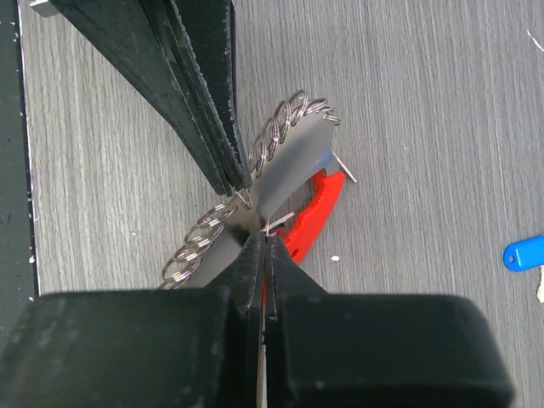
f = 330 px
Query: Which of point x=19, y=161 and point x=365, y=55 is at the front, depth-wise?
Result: point x=19, y=161
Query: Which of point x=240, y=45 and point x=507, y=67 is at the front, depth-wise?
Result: point x=240, y=45
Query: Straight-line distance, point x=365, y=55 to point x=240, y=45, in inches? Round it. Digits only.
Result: 4
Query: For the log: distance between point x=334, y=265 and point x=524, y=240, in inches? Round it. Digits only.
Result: 6
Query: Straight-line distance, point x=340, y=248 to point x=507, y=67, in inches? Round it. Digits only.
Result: 8
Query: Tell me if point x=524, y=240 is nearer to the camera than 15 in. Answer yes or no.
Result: Yes
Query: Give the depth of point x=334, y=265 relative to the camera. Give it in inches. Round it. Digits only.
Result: 9
